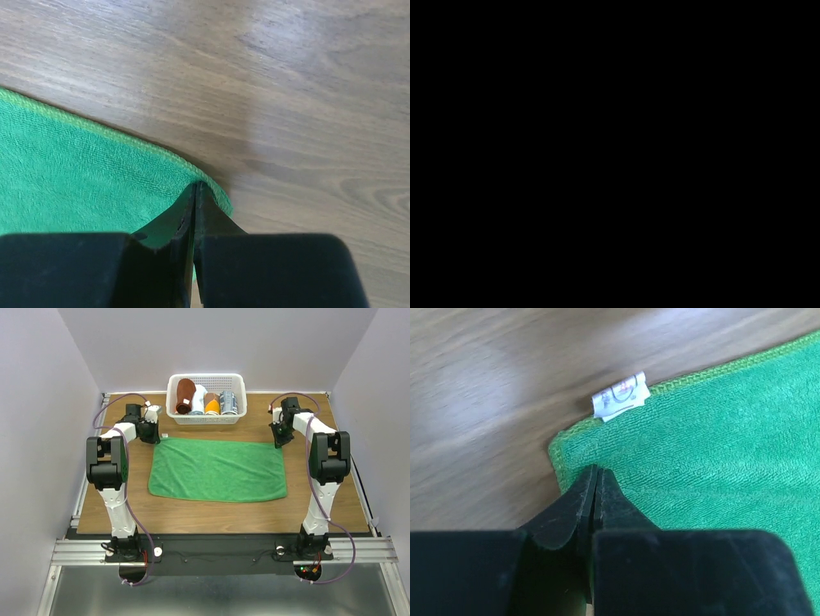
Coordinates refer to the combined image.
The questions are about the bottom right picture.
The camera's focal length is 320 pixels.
For this image, determine the depth of the white label near (621, 395). Answer in cm. Roughly is fine. Number only.
Answer:
15
Exercise: find the lateral displacement from the fingertips to the towel near (739, 450). Answer in cm. Roughly is fine. Number only. Positive means right.
Answer:
7
Do we move right or left to line up with the white label near (621, 395)?
Answer:
right
